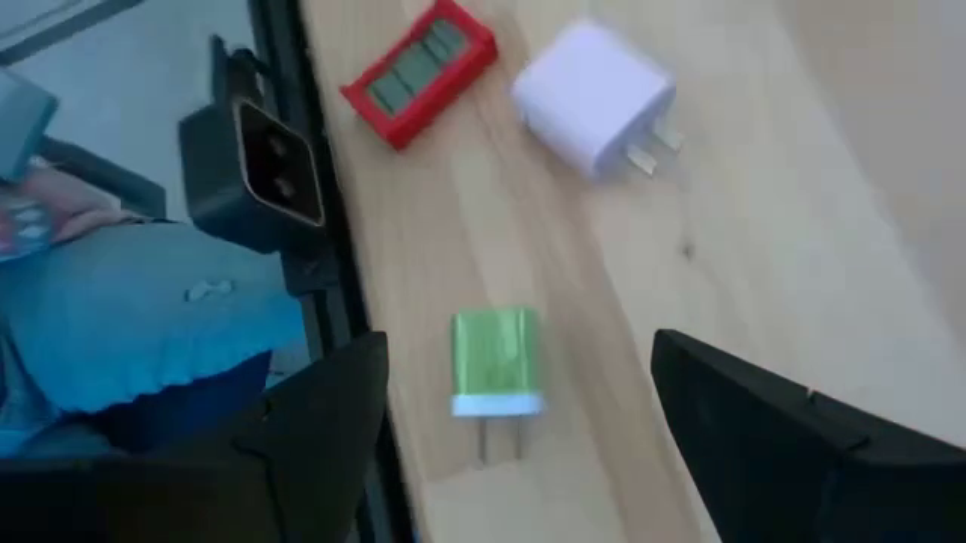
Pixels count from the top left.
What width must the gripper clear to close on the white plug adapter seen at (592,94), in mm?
To fit around the white plug adapter seen at (592,94), the fingers should spread 50 millimeters.
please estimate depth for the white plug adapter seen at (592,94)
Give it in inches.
The z-distance from the camera to the white plug adapter seen at (592,94) is 6.7 inches.
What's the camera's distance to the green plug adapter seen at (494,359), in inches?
In camera coordinates, the green plug adapter seen at (494,359) has a depth of 6.3 inches.
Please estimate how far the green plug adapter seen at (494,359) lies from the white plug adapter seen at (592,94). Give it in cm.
The segment joining the green plug adapter seen at (494,359) and the white plug adapter seen at (592,94) has a length of 9.7 centimeters.
